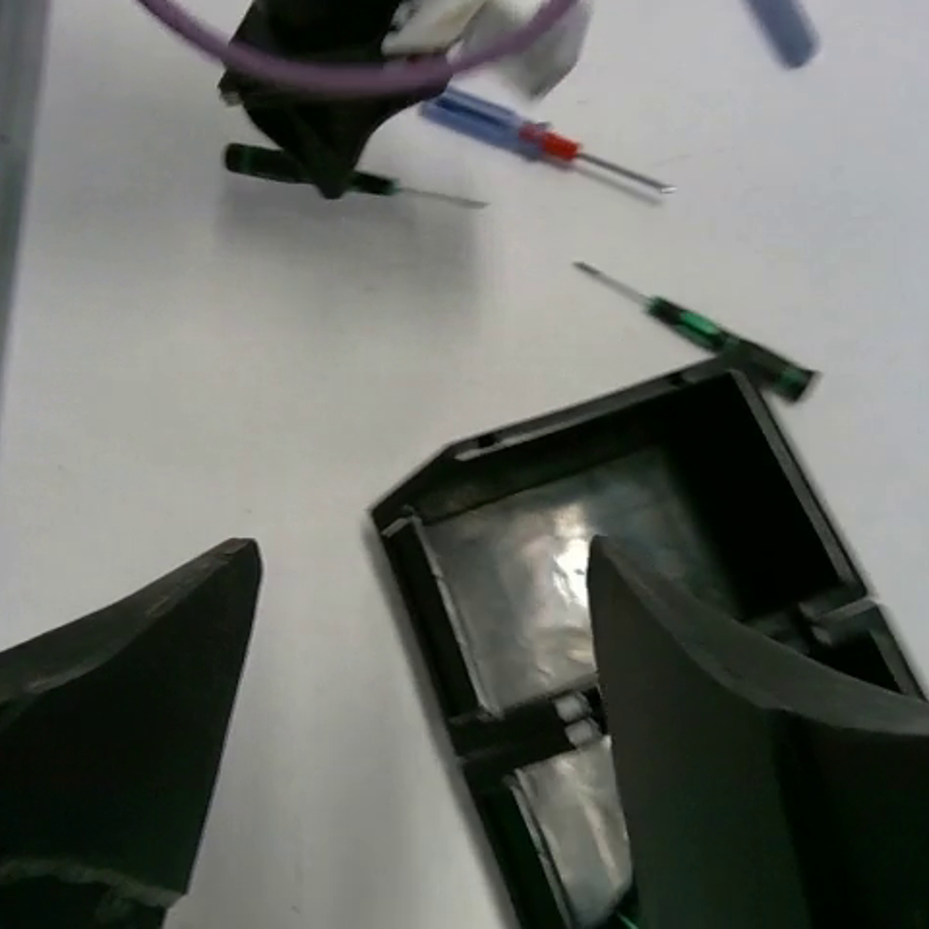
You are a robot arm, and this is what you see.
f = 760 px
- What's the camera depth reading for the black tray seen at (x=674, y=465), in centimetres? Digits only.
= 40.1
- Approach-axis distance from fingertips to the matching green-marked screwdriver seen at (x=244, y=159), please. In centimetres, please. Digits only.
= 34.8
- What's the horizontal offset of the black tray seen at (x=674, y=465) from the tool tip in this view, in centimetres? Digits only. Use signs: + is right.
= +12.2
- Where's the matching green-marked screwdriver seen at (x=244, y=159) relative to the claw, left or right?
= left
